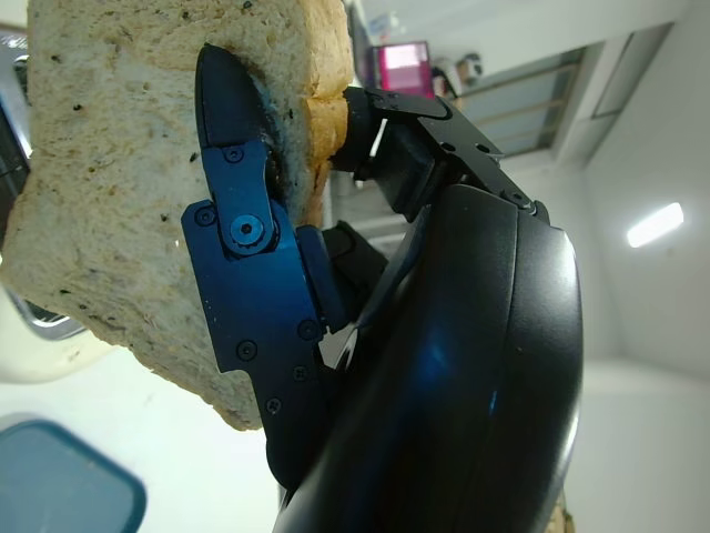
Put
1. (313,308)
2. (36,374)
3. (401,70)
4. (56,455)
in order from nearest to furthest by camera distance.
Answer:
(313,308), (36,374), (56,455), (401,70)

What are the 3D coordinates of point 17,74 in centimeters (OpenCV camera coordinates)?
(-15.7, -9.0, 15.3)

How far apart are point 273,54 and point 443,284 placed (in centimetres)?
7.0

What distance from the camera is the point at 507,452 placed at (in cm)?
5.1

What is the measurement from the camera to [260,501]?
1.610 feet

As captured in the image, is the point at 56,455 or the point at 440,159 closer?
the point at 440,159

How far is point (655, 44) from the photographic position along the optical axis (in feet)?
8.717

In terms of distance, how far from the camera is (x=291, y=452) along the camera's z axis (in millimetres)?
68

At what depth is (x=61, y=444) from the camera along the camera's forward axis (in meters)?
0.281

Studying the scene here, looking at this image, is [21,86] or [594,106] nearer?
[21,86]

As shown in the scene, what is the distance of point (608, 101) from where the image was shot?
3174 mm

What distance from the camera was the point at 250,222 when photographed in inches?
2.80

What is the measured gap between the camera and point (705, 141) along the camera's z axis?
2.412 m

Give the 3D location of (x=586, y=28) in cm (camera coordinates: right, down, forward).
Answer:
(182.5, -177.6, 248.1)

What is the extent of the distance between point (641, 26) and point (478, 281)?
3750 millimetres

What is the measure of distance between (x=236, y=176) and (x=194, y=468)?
0.449m

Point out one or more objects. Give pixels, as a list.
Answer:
- bread (112, 200)
